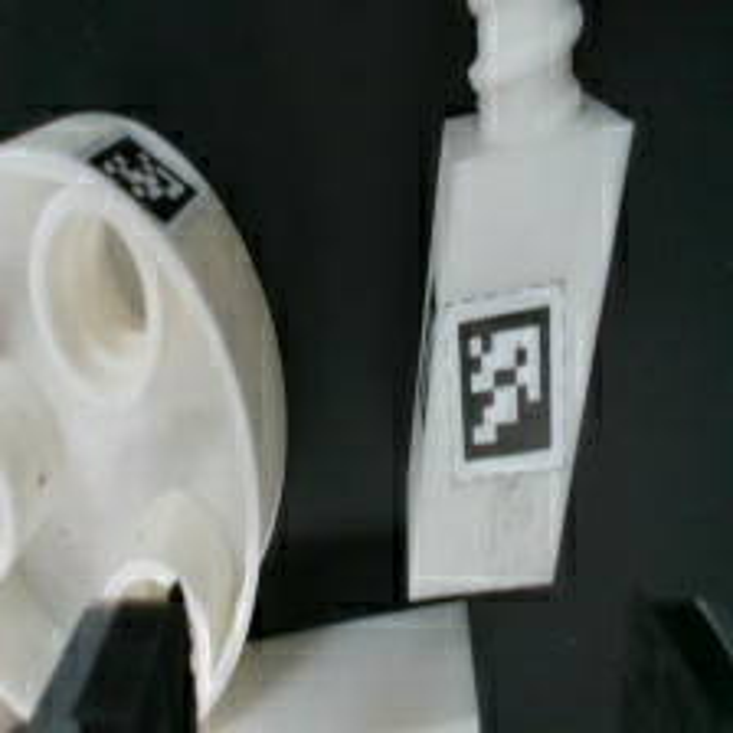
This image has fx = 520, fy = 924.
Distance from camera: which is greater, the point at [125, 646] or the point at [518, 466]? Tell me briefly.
The point at [518, 466], it's more distant.
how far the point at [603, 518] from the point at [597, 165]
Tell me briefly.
About 0.082 m apart.
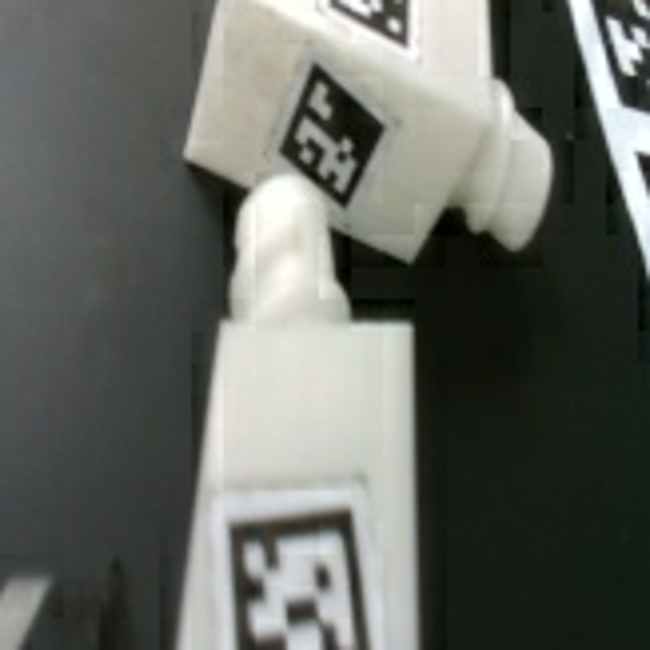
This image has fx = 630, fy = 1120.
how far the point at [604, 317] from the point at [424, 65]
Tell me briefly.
About 0.078 m apart.
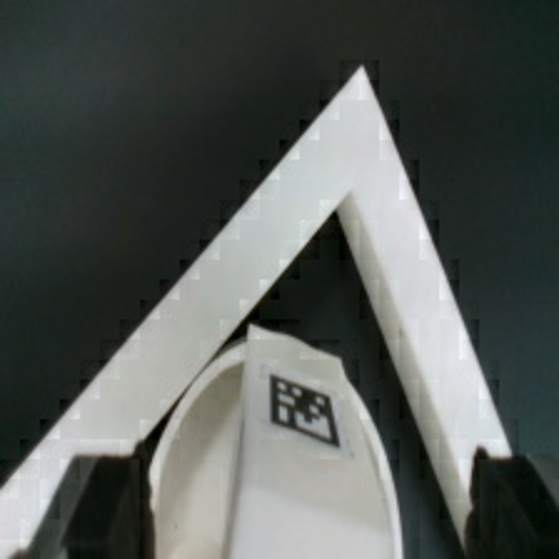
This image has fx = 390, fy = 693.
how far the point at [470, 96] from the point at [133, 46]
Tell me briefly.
About 0.157 m apart.
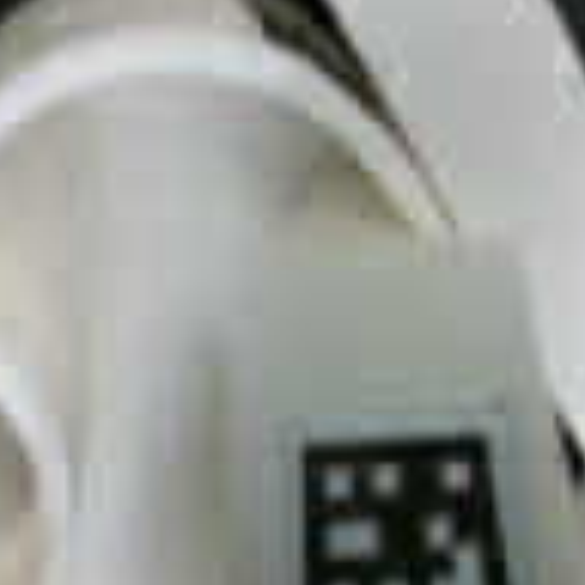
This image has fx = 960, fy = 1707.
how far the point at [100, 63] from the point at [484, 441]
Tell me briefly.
About 0.058 m apart.
